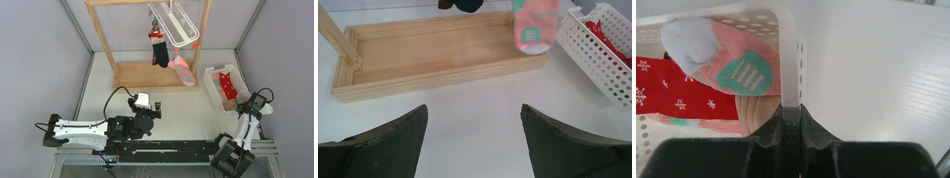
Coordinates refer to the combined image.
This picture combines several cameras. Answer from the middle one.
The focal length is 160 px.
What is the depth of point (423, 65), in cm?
47.2
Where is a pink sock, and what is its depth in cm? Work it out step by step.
Pixel: (534, 26)
Opposite edges: (514, 27), (556, 27)
Span in the image = 556 − 514 = 42 px
Actual span ≈ 9.3 cm
Depth = focal length × actual span / span in the image = 160 × 9.3 / 42 = 35.4 cm
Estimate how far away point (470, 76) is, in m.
0.442
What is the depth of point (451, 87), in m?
0.449
